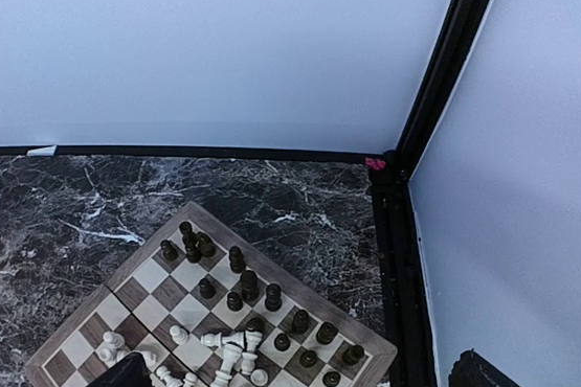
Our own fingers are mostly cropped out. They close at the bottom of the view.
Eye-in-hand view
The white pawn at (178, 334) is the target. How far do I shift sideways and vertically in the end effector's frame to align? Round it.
5 in to the left; 6 in down.
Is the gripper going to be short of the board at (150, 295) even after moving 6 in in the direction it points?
Yes.
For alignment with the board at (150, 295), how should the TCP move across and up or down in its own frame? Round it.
6 in to the left; 6 in down.
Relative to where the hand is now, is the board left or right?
Left.
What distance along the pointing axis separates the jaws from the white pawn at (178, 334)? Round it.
6 in.
